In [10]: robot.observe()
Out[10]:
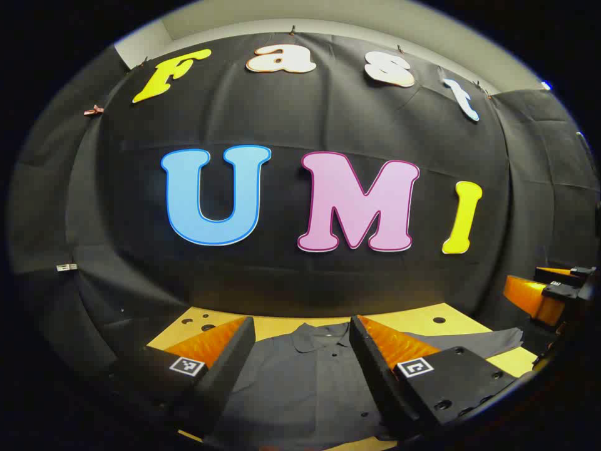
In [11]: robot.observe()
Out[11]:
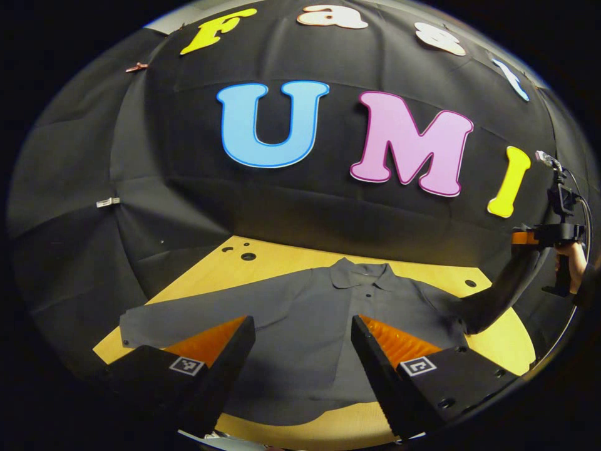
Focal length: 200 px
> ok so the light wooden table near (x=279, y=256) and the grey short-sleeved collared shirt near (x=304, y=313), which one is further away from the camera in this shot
light wooden table
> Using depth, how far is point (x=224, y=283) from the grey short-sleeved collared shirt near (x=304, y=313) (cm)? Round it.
26
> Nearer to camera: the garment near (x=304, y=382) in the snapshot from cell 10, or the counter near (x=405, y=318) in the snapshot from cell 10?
garment
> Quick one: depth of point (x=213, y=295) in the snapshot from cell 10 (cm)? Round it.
62
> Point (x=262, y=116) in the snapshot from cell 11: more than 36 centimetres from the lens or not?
yes
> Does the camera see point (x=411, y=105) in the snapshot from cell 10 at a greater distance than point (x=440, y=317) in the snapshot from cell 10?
no
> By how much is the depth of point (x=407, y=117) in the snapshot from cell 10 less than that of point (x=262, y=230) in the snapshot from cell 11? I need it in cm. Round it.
26
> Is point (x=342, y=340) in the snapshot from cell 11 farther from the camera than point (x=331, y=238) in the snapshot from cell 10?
no
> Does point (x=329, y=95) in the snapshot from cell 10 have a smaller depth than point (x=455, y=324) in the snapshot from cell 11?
no
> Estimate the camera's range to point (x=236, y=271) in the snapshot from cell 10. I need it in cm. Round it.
59
